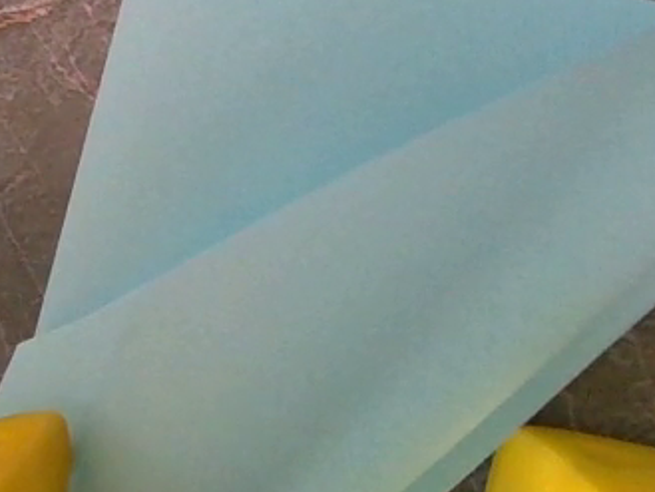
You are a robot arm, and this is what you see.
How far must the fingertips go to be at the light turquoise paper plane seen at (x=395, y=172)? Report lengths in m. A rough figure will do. Approximately 0.04 m.
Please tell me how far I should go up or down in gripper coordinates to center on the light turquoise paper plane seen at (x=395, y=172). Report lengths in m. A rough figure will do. 0.03 m up.
